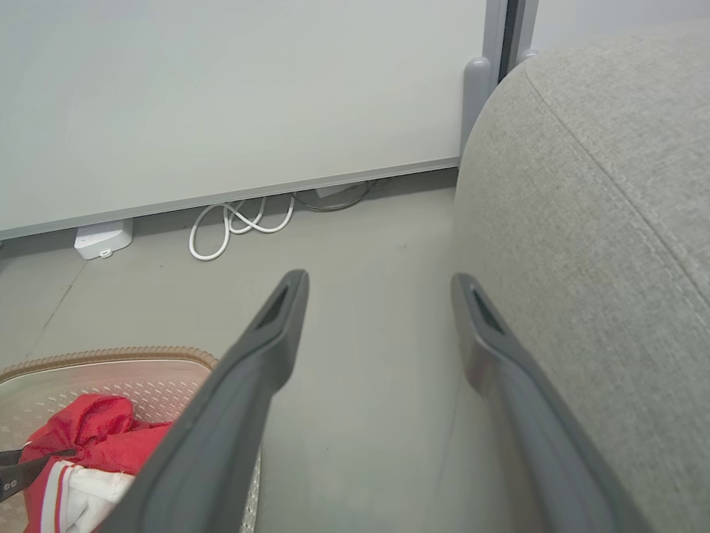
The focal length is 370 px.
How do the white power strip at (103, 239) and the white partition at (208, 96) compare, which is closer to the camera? The white partition is closer.
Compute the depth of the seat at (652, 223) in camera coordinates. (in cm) Its depth is about 13.4 centimetres.
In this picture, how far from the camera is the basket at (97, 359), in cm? Around 35.9 centimetres.
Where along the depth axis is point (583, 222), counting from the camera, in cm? Somewhere near 16.1 centimetres.
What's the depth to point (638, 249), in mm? The camera is 134 millimetres from point (638, 249).
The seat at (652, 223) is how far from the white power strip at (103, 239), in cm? Just about 82.0 centimetres.
